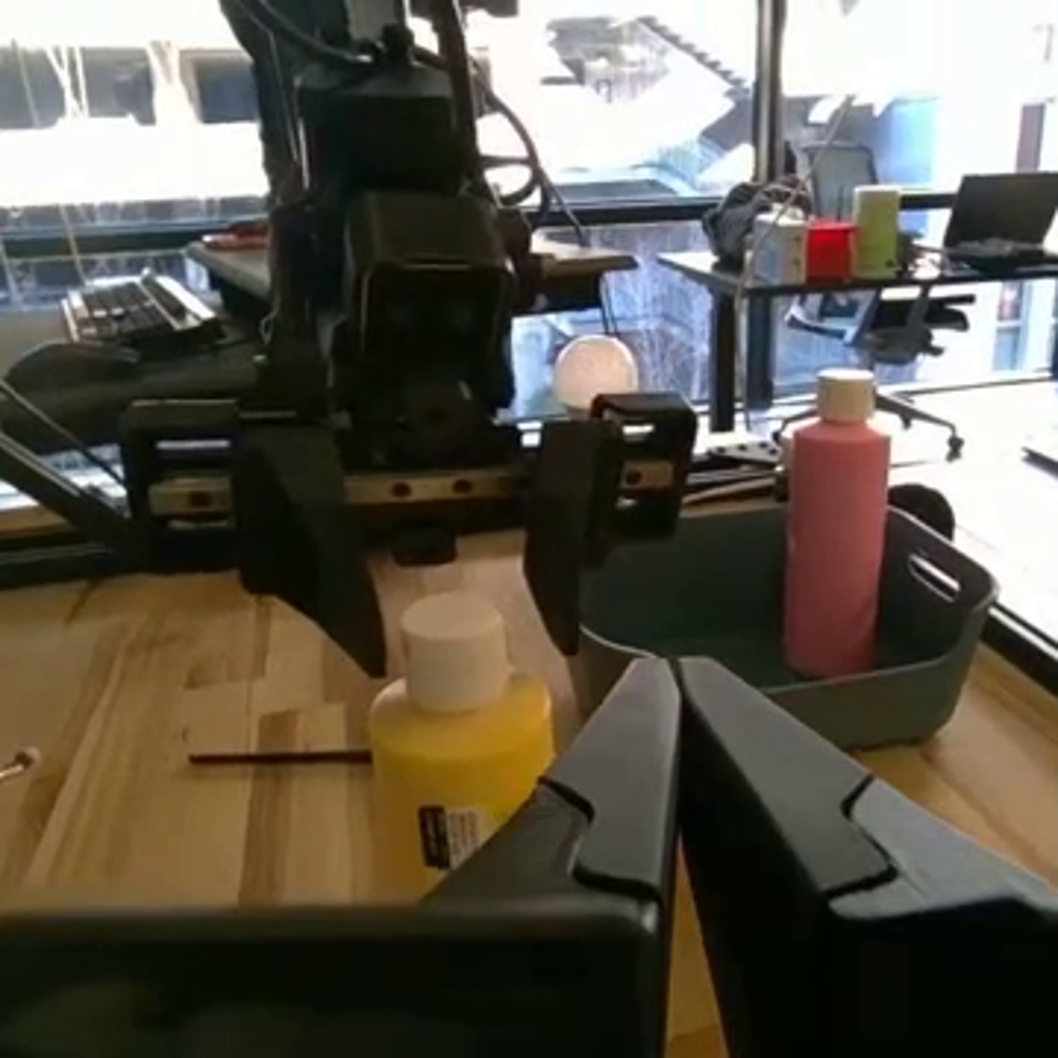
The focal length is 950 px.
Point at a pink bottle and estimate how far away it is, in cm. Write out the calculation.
Location: (844, 451)
Opposite edges: (787, 523), (881, 525)
Size in pixels = √((881 - 787)² + (525 - 523)²) = 94 px
Real size ≈ 4.8 cm
Distance = focal length × real size / size in pixels = 950 × 4.8 / 94 = 48.5 cm
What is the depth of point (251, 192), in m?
3.273
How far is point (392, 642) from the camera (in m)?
0.578
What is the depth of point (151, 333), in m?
1.041
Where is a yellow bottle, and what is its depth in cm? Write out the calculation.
Location: (465, 715)
Opposite edges: (372, 749), (551, 738)
Size in pixels = √((551 - 372)² + (749 - 738)²) = 179 px
Real size ≈ 4.7 cm
Distance = focal length × real size / size in pixels = 950 × 4.7 / 179 = 24.9 cm
